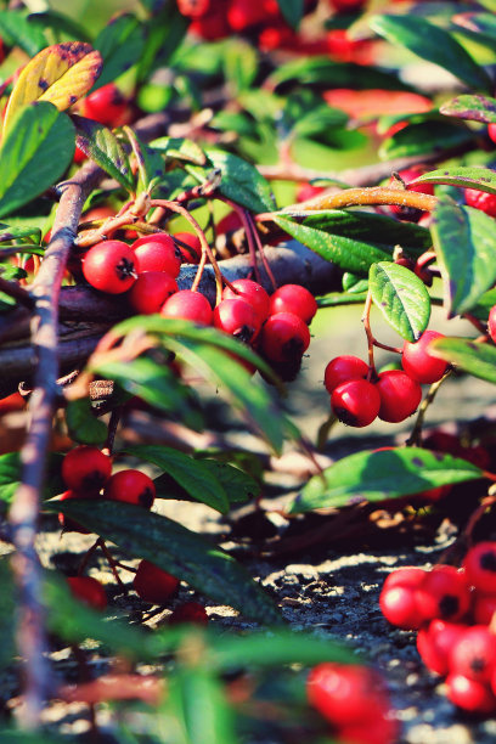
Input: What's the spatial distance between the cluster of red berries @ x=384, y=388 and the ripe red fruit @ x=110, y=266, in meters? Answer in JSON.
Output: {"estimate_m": 0.038}
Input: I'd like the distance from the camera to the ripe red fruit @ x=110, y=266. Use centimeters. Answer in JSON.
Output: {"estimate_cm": 13.5}
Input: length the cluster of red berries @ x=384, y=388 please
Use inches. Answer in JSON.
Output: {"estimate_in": 0.6}
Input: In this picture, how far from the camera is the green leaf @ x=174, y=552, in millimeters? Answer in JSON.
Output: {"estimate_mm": 129}
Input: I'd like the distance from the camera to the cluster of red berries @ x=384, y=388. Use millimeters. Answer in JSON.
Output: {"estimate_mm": 144}
